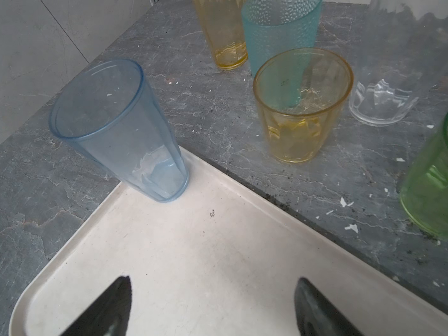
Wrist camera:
1. If someone crossed the tall translucent blue tumbler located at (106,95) over to the gripper's opposite side, would it move right or left as seen by the camera?
Right.
2. Should a person facing the camera turn left to look at the tall translucent blue tumbler?
No.
